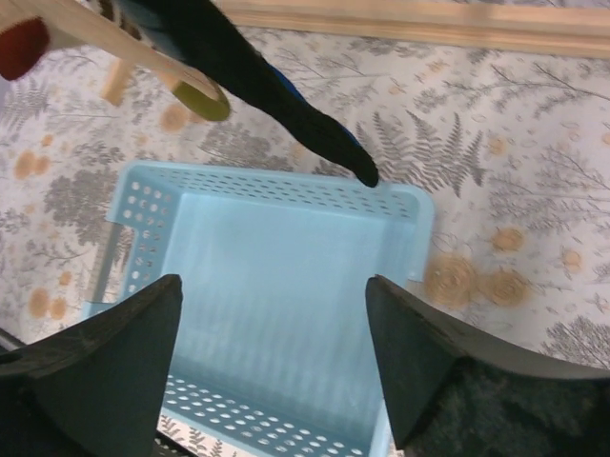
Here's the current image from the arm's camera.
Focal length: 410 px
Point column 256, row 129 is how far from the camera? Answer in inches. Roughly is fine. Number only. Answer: 18
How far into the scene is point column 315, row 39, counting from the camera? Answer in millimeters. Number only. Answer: 448
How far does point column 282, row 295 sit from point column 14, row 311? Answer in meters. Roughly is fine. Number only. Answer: 0.40
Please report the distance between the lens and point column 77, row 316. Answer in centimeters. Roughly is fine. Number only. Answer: 49
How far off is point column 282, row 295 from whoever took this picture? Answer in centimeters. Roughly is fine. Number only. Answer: 39
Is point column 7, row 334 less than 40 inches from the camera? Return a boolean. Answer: True
